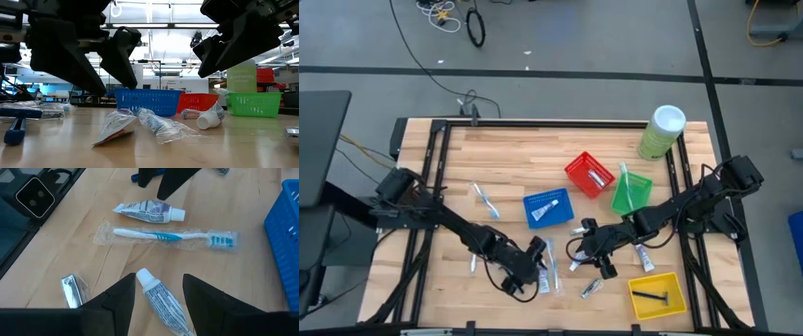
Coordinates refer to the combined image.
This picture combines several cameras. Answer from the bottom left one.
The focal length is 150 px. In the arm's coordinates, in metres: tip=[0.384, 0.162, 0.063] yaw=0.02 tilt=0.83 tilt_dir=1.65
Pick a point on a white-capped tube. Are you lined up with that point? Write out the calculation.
White-capped tube: pixel (158, 296)
Where the gripper would land if lowered straight down: (162, 294)
Error right in the picture ≈ -0.002 m
Error up in the picture ≈ -0.002 m
Picture right, in the arm's axes = (cos(yaw), sin(yaw)) = (cos(0.02), sin(0.02)) = (1.000, 0.020)
Picture up, in the arm's axes = (-sin(yaw), cos(yaw)) = (-0.020, 1.000)
Move = error right · picture right + error up · picture up = -0.002 · (1.000, 0.020) + (-0.002) · (-0.020, 1.000) = (-0.002, -0.002) m
New position = tip + move = (0.384, 0.162) + (-0.002, -0.002) = (0.382, 0.160) m
Length of the move = √((-0.002)² + (-0.002)²) = 0.003 m
Lined up (within 0.02 m)? 0.003 < 0.02, so yes
